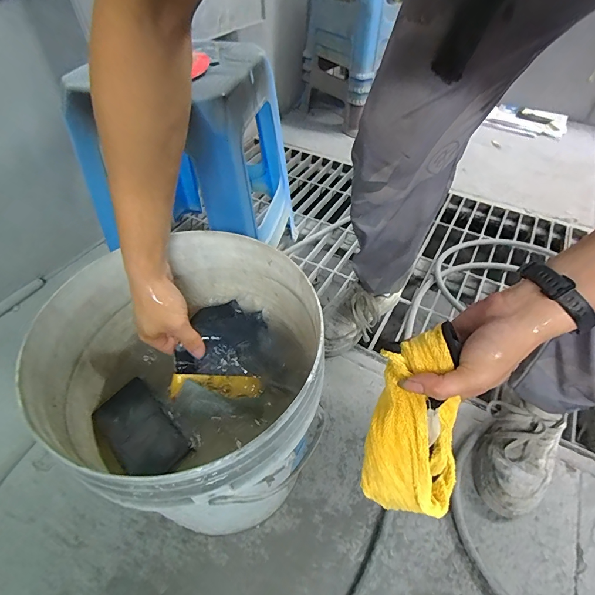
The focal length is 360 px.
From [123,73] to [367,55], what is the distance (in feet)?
4.093

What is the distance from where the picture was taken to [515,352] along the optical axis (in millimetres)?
301

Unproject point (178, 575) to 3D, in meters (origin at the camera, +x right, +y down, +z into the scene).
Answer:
(-0.174, 0.408, 0.522)

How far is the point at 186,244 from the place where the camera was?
469mm

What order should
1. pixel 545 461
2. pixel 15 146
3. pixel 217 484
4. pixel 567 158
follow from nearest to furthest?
pixel 217 484 → pixel 545 461 → pixel 15 146 → pixel 567 158

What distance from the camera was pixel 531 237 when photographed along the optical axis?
3.402ft

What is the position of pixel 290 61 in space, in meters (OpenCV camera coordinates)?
(-0.028, -0.991, 1.497)

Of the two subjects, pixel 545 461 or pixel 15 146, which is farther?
pixel 15 146

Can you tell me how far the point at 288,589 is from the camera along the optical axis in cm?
51.5

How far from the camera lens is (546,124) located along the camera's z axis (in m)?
1.461

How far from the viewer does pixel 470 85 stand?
399mm

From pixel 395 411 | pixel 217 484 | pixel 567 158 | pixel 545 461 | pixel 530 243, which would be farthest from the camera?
pixel 567 158

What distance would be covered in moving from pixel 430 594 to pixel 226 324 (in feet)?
1.604

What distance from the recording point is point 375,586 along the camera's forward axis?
517 millimetres

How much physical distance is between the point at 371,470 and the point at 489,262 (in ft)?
2.577

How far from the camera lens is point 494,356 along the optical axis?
0.994ft

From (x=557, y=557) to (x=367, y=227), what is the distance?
58.6 cm

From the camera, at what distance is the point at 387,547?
0.550 meters

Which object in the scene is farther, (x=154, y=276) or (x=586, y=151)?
(x=586, y=151)

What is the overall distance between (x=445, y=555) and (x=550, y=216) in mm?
1000

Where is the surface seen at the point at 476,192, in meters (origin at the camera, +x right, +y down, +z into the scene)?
(0.591, -0.347, 1.177)

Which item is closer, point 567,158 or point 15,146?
point 15,146

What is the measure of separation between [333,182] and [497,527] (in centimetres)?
104.3
